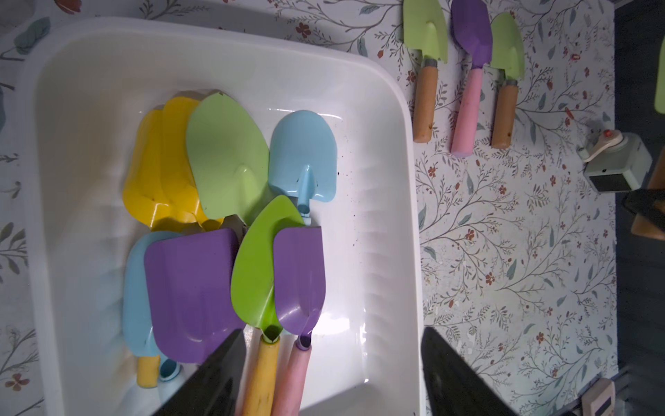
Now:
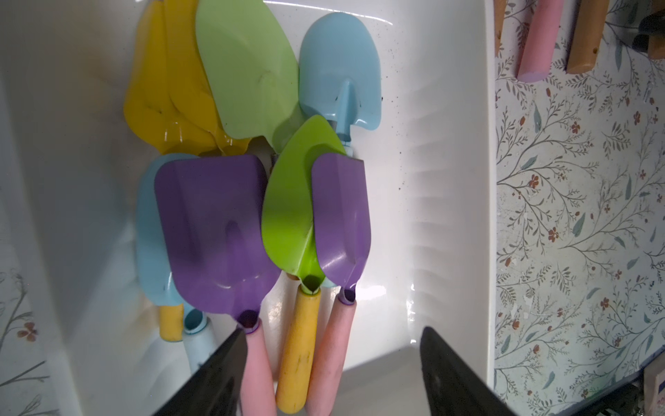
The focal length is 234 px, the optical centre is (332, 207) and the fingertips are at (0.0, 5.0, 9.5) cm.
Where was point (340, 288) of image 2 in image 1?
[297, 335]
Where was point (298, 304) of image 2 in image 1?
[260, 351]
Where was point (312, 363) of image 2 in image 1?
[272, 402]
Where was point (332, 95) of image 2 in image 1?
[295, 178]
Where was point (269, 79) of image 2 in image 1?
[243, 170]
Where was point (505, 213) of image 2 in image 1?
[446, 261]
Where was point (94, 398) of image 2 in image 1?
out of view
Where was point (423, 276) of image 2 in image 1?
[374, 320]
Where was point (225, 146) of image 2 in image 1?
[205, 221]
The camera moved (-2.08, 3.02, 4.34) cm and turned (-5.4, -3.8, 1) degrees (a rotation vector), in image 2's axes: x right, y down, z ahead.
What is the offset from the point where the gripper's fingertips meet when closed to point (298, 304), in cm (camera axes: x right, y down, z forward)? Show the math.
In image 1: (260, 351)
Lens distortion: small, but non-square pixels can throw off triangulation
Estimated depth ≈ 15.9 cm
Right of the camera ≈ -2.3 cm
Down from the camera ≈ 6.2 cm
From the fingertips = (right, down, depth) - fingertips = (-2.3, 6.2, 15.9) - (0.0, 5.0, 9.5) = (-2.3, 1.2, 6.4) cm
Would the fingertips close on that exact spot? no
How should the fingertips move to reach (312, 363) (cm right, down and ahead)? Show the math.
In image 1: (272, 402)
Lens distortion: small, but non-square pixels can throw off triangulation
Estimated depth ≈ 18.2 cm
Right of the camera ≈ -1.5 cm
Down from the camera ≈ 11.4 cm
From the fingertips = (right, down, depth) - fingertips = (-1.5, 11.4, 18.2) - (0.0, 5.0, 9.5) = (-1.5, 6.4, 8.7) cm
Would the fingertips close on that exact spot? no
